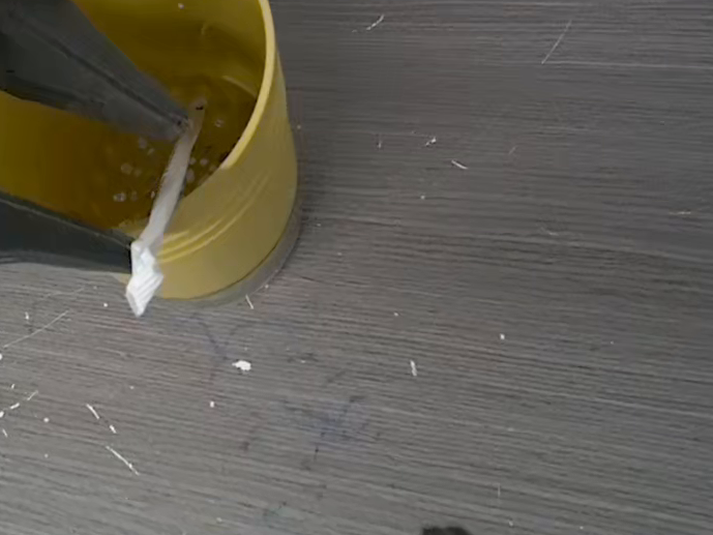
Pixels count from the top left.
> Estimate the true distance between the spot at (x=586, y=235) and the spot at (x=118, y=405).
About 23.9 cm.
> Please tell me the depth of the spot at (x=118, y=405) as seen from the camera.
About 34.5 cm.
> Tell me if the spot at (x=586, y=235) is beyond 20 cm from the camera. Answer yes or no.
Yes.
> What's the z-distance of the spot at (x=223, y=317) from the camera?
About 35.3 cm.
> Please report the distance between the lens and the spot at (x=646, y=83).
About 37.5 cm.
